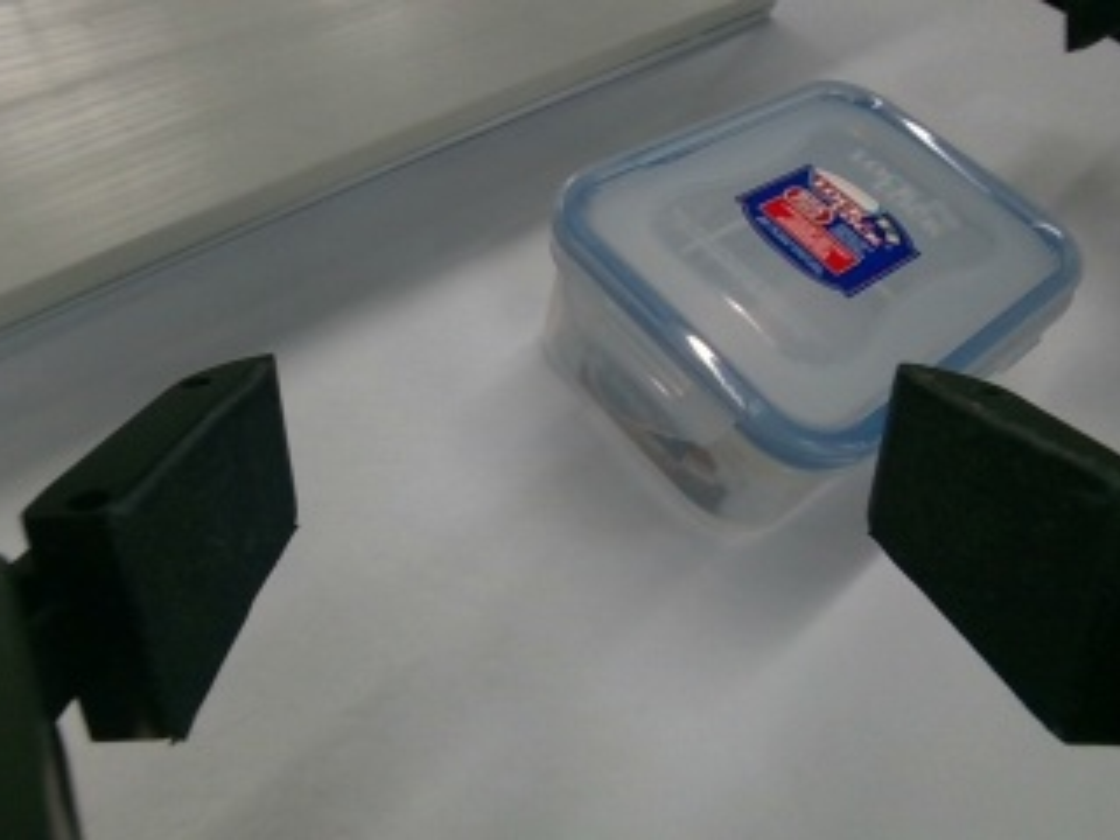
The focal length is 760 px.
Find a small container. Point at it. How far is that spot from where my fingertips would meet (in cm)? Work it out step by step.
Where the fingertips would meet: pixel (565, 387), depth ≈ 10.8 cm
Small container: pixel (792, 250), depth ≈ 17.4 cm
Ahead = object depth - fingertip depth = 17.4 - 10.8 = 6.6 cm
Right of the fingertips ≈ 5.5 cm
Down from the fingertips ≈ -3.4 cm
Straight-line distance = √(ahead² + right² + down²) = √(6.6² + 5.5² + (-3.4)²) = 9.2 cm
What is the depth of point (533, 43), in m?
0.275
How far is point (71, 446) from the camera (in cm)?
17.4
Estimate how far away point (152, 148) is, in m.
0.213
